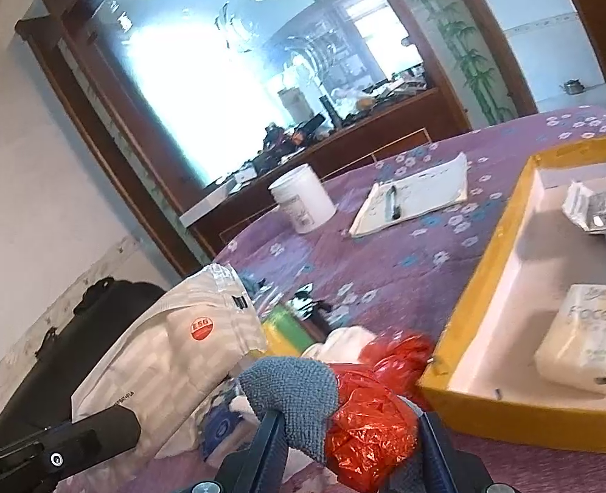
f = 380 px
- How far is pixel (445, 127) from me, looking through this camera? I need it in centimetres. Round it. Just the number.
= 119
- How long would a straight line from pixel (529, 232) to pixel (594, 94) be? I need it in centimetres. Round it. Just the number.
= 432
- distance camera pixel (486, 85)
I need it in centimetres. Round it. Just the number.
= 119
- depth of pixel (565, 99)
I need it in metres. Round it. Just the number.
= 3.18
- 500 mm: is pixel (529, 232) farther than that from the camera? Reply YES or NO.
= NO.
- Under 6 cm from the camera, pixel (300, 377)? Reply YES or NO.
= NO.
